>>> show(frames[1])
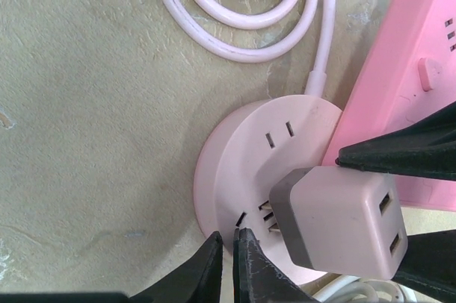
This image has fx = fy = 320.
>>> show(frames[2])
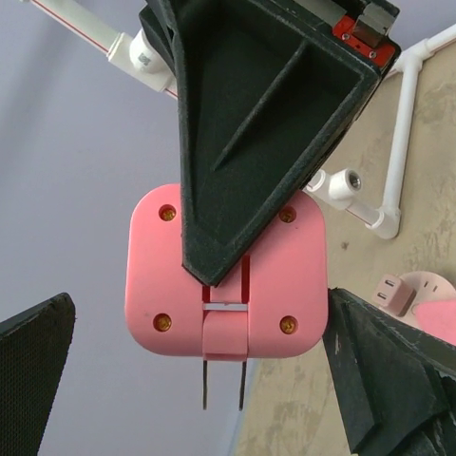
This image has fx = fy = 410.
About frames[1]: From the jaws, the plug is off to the right as seen in the photo.
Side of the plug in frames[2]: right.
